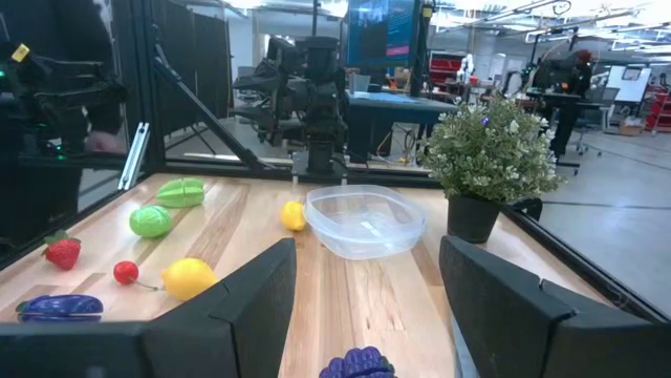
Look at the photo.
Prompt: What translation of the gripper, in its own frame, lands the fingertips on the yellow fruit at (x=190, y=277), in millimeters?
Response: Relative to the jaws and in their own frame, the yellow fruit at (x=190, y=277) is 160 mm left, 148 mm down and 196 mm forward.

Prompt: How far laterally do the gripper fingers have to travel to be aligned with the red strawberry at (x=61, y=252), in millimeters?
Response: Measured sideways from the fingers, the position of the red strawberry at (x=61, y=252) is 330 mm left.

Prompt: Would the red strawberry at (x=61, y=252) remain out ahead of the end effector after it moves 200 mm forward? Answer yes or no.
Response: yes

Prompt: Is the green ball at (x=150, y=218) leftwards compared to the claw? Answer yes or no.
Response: yes

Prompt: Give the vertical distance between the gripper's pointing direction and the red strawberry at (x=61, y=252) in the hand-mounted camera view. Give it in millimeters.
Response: In the gripper's own frame, the red strawberry at (x=61, y=252)'s up/down displacement from the approach line is 148 mm down.

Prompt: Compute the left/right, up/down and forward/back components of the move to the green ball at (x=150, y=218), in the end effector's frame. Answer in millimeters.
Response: The fingertips will meet the green ball at (x=150, y=218) after a gripper-frame move of 264 mm left, 141 mm down and 319 mm forward.

